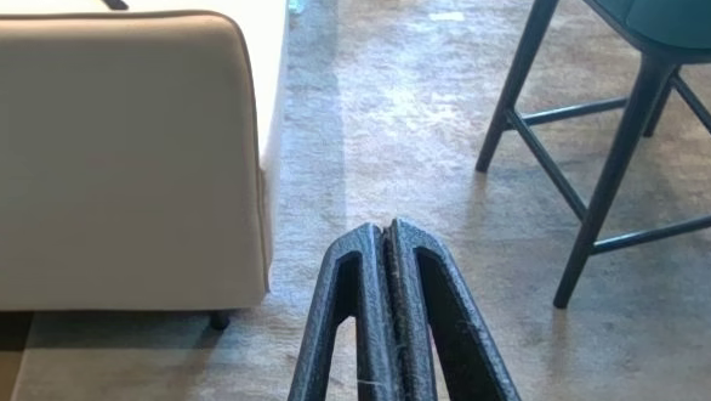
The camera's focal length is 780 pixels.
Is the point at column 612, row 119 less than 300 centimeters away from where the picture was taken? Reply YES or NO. YES.
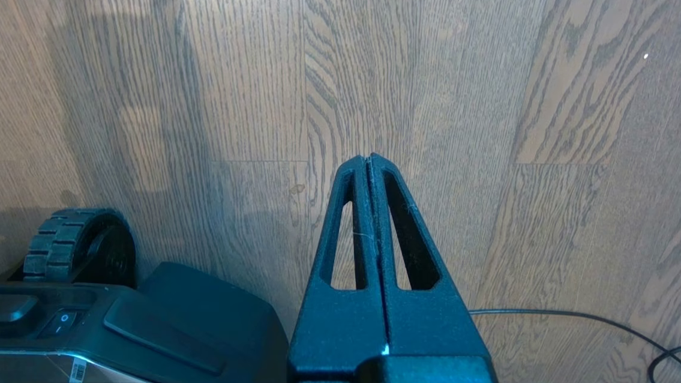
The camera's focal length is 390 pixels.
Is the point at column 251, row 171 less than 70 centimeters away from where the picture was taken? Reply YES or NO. YES.
